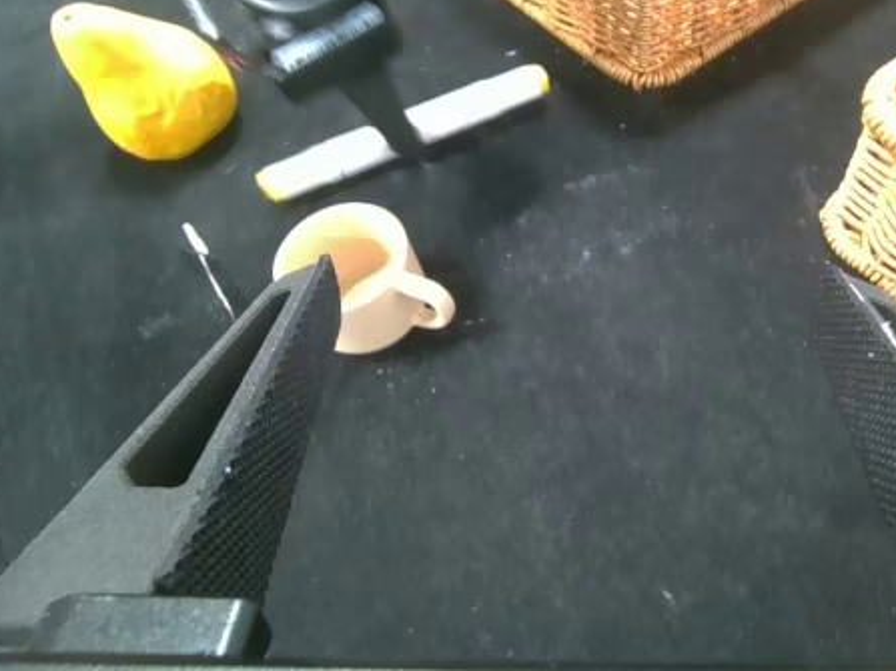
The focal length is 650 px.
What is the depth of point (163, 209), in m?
0.345
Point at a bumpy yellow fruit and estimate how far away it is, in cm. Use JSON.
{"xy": [151, 73], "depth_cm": 32.6}
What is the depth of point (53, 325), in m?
0.313
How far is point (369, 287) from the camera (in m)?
0.255
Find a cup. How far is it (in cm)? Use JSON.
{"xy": [395, 301], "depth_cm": 25.9}
